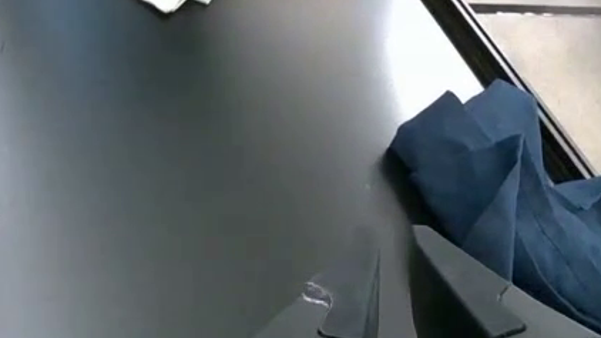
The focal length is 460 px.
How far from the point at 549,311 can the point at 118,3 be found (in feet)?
1.148

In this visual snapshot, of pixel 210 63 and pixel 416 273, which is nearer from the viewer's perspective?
pixel 416 273

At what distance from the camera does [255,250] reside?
0.267 metres

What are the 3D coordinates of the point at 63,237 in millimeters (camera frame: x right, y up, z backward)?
(-115, -34, -243)

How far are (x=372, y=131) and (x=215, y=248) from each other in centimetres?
14.8

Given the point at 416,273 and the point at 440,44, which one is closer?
the point at 416,273

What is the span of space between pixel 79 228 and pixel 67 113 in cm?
7.4

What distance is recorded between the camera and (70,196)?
0.256 m

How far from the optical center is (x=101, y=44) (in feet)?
1.038

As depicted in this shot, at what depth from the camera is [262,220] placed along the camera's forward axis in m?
0.279

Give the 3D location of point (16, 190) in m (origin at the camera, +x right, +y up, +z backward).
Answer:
(-0.141, -0.011, -0.250)

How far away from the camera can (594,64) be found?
2.267m

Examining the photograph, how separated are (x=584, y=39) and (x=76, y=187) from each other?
2.825 meters

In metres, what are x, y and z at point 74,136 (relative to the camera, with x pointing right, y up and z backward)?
(-0.125, 0.018, -0.276)

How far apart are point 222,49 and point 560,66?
228.3 cm

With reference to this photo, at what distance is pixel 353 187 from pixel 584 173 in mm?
211

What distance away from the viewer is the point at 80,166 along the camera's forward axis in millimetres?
266

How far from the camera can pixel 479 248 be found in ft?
0.867

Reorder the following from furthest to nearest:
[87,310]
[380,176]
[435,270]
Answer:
[380,176]
[87,310]
[435,270]

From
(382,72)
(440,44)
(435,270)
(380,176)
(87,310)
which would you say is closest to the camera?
(435,270)

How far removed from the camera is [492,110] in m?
0.357

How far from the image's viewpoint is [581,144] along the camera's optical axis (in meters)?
1.843

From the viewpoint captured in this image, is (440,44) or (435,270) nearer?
(435,270)
